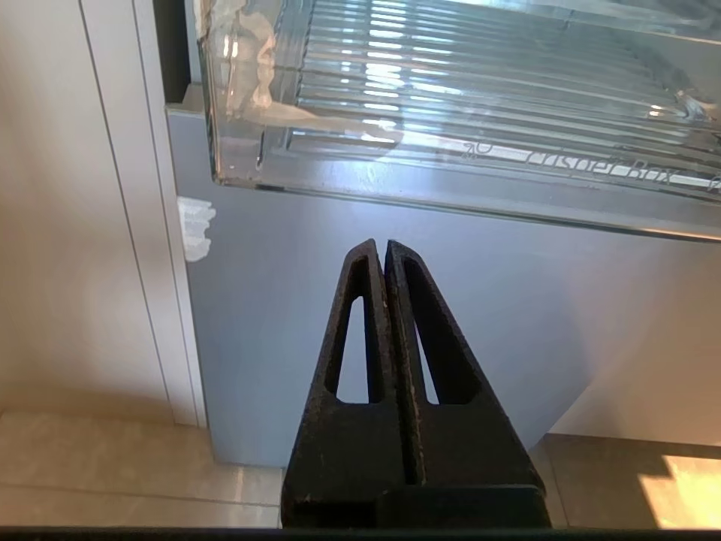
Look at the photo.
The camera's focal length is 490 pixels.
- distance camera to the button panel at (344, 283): not in the image
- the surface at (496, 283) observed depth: 0.629 meters
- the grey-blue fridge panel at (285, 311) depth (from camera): 0.663 meters
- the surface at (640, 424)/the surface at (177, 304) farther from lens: the surface at (640, 424)
